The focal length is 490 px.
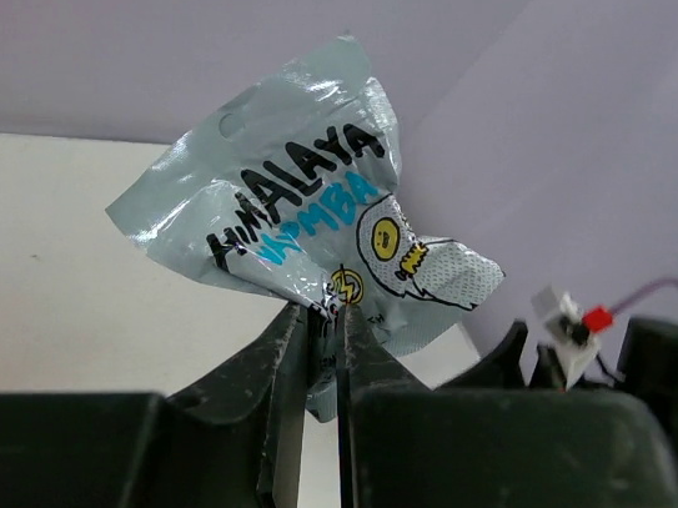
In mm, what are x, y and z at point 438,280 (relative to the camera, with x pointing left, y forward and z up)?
(-31, 152, -8)

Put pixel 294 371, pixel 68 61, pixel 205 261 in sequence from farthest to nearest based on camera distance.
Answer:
pixel 68 61 → pixel 205 261 → pixel 294 371

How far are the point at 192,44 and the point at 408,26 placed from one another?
30.6 cm

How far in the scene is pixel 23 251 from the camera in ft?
1.699

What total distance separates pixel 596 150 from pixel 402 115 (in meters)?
0.325

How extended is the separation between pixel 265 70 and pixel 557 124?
0.446 m

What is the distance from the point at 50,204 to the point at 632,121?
0.758 m

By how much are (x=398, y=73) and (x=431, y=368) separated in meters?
0.467

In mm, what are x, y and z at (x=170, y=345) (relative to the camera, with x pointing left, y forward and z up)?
(189, 549, -102)

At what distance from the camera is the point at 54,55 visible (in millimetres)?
531

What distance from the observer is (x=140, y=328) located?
54.1cm

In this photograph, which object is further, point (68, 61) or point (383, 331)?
point (68, 61)

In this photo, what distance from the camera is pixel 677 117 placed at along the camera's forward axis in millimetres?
632

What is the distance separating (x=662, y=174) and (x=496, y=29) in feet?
1.098

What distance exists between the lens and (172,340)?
55.5 cm

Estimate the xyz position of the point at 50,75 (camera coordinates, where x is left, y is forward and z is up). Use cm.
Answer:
(32.3, 54.8, 20.0)

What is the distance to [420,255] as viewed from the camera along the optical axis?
0.152 m

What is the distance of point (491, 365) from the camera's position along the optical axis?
50.0 centimetres

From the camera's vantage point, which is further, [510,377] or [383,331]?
[510,377]

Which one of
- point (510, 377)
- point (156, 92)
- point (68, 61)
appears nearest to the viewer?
point (510, 377)

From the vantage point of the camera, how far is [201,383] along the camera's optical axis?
0.281 feet

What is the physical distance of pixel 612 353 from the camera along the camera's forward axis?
70.5 centimetres

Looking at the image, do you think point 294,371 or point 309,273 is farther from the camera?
point 309,273
